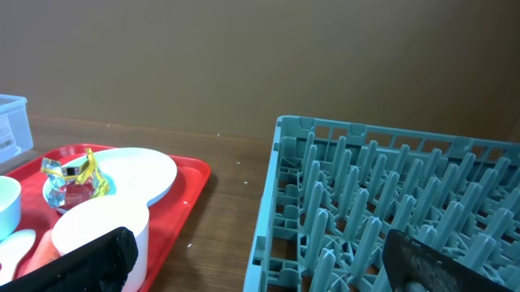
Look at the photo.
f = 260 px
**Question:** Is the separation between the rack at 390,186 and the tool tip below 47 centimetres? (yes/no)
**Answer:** Yes.

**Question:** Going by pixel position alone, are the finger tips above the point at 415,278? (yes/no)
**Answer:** Yes.

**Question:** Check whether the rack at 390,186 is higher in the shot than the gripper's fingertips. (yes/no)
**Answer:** Yes.

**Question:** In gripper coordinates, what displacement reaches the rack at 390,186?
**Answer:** Right: 17.9 centimetres, down: 12.9 centimetres and forward: 23.1 centimetres.

